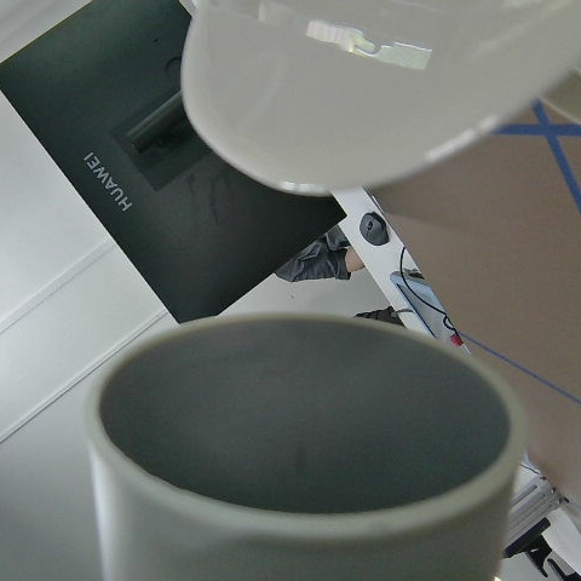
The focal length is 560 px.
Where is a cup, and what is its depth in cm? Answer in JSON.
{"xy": [269, 447], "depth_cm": 14.7}
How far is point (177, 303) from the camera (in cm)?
86.4
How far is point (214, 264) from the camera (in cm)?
86.6
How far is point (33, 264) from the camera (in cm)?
261.1
